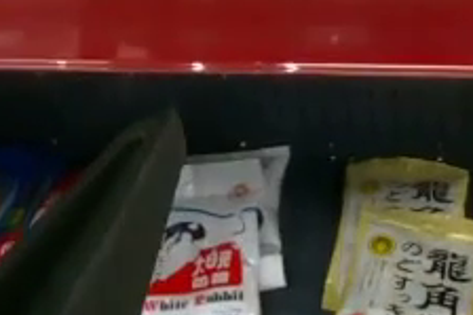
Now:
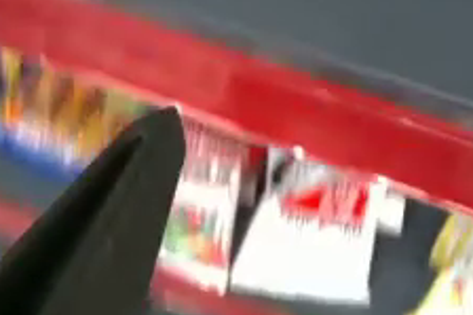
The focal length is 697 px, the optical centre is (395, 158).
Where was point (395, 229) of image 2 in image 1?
[279, 283]
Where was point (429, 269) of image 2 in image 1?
[325, 313]
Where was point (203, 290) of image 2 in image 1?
out of view
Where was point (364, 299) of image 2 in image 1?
out of view
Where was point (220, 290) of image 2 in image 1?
out of view
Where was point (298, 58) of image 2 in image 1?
out of view
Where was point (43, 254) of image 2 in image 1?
on the gripper
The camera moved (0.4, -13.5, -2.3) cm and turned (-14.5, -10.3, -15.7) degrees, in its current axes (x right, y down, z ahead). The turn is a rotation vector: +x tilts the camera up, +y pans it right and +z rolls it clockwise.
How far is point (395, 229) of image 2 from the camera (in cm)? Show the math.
In image 1: (279, 283)
Lens distortion: small
Without the rotation = (279, 283) rotated by (14.5, 10.3, 15.7) degrees = (400, 88)
Disparity in y = 88 - 229 = -141 px
Pixels from centre = 88 - 158 = -70 px
Depth = (focal length · move down - pixels from centre · move ahead) / disparity = (697 · (-13.5) - (-70) · (-2.3)) / (-141) = (-9409.5 - 161) / (-141) = -9570.5 / (-141) = 67.9 cm
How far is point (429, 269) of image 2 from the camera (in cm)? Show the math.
In image 1: (325, 313)
Lens distortion: small
Without the rotation = (325, 313) rotated by (14.5, 10.3, 15.7) degrees = (435, 128)
Disparity in y = 128 - 269 = -141 px
Pixels from centre = 128 - 158 = -30 px
Depth = (focal length · move down - pixels from centre · move ahead) / disparity = (697 · (-13.5) - (-30) · (-2.3)) / (-141) = (-9409.5 - 69) / (-141) = -9478.5 / (-141) = 67.2 cm
